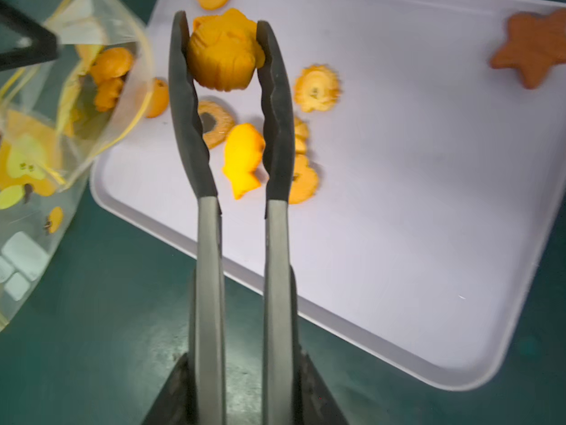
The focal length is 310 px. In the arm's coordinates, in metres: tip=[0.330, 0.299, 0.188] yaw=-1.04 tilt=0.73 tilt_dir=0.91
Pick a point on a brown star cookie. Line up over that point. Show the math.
Brown star cookie: at (539, 45)
Spot straight below the gripper: (242, 375)
Error right in the picture ~ 0.175 m
Error up in the picture ~ 0.179 m
Picture right, in the arm's axes = (cos(yaw), sin(yaw)) = (cos(-1.04), sin(-1.04)) = (0.506, -0.862)
Picture up, in the arm's axes = (-sin(yaw), cos(yaw)) = (0.862, 0.506)
Move = error right * picture right + error up * picture up = 0.175 * (0.506, -0.862) + 0.179 * (0.862, 0.506) = (0.243, -0.060) m
Goal = tip + move = (0.330, 0.299) + (0.243, -0.060) = (0.573, 0.239) m
Distance to move = sqrt(0.243**2 + (-0.060)**2) = 0.250 m
Lined up before moving (within 0.02 m)? 0.250 >= 0.02, so no
